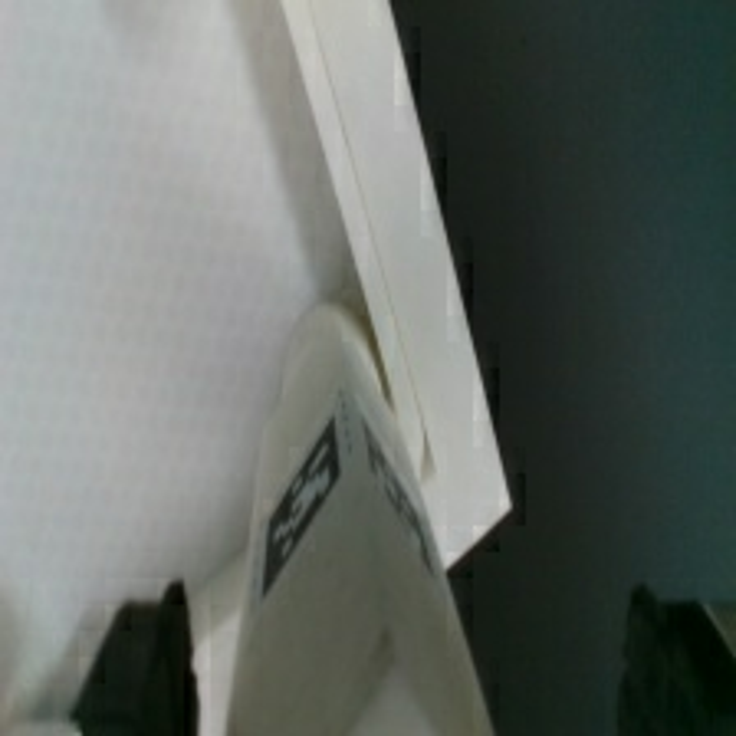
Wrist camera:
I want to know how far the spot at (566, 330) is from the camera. The camera is 20.0 centimeters from the spot at (566, 330).
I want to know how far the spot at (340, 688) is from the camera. The camera is 6.2 centimeters from the spot at (340, 688).
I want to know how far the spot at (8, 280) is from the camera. The camera is 17.0 centimeters from the spot at (8, 280).
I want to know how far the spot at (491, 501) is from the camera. The camera is 17.5 centimeters from the spot at (491, 501).
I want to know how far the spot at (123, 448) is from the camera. The camera is 18.3 centimeters from the spot at (123, 448).
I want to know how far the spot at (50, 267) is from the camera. The camera is 17.1 centimeters from the spot at (50, 267).
